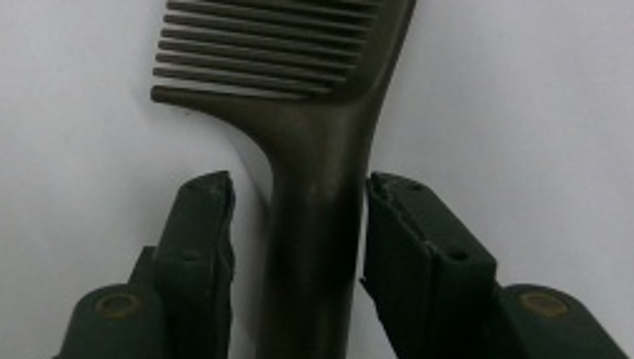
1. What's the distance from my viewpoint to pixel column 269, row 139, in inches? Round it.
4 inches
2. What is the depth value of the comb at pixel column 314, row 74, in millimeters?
93 millimeters
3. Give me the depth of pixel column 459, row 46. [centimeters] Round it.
13 centimeters
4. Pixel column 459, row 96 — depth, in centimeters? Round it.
13 centimeters
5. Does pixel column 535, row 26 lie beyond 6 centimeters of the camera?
yep
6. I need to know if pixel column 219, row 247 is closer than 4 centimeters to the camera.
nope
